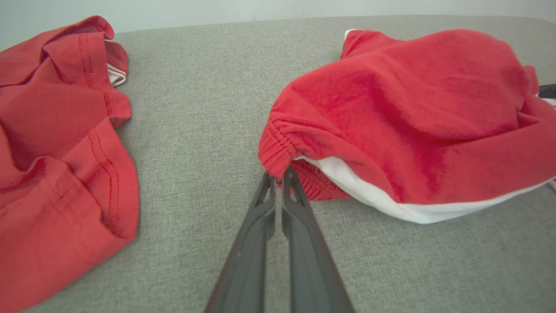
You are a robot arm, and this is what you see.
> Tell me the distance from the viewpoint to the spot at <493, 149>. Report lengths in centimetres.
approx. 11.2 cm
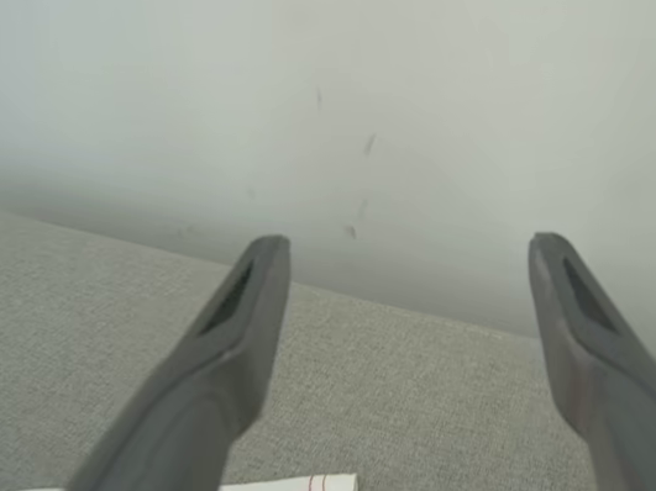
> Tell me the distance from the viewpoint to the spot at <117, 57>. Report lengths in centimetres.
approx. 46.5 cm
